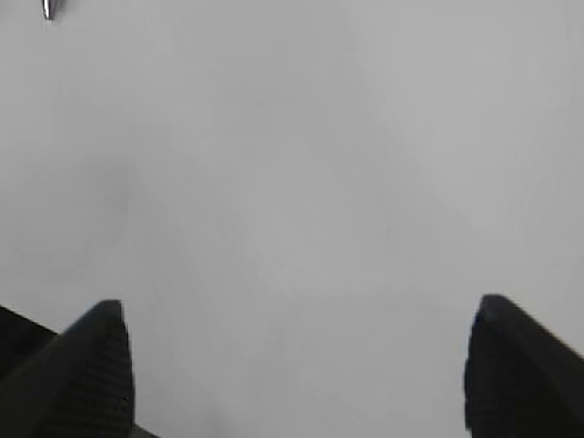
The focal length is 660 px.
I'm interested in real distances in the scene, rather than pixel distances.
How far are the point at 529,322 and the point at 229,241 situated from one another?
0.727 ft

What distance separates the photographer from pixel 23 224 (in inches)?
12.10

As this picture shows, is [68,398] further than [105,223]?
No

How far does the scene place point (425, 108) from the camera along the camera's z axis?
308 millimetres

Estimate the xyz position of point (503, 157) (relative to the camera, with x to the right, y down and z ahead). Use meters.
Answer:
(0.102, -0.030, 0.316)

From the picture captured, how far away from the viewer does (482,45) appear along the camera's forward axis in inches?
11.93

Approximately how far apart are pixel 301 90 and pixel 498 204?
11.1 centimetres

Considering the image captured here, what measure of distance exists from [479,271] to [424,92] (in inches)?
3.69

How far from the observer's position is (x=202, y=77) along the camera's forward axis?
11.68 inches

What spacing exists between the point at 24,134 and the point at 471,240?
215 mm

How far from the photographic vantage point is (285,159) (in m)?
0.309

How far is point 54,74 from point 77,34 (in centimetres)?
2.1

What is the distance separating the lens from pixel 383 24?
0.297 meters

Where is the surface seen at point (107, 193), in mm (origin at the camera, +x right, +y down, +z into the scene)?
(-85, -12, 306)

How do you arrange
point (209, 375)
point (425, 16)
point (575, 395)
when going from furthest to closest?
1. point (209, 375)
2. point (425, 16)
3. point (575, 395)

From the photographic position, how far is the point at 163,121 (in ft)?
0.985

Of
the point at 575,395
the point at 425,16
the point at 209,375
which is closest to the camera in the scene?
the point at 575,395

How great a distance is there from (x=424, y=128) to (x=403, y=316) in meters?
0.094

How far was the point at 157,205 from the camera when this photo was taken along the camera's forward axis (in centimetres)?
30.9

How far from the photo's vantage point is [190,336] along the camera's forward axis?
0.327m

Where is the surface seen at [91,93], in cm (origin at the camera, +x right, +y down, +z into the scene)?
(-9.0, -5.6, 29.5)

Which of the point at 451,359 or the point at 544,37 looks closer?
the point at 544,37

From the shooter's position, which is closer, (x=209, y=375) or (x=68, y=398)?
(x=68, y=398)
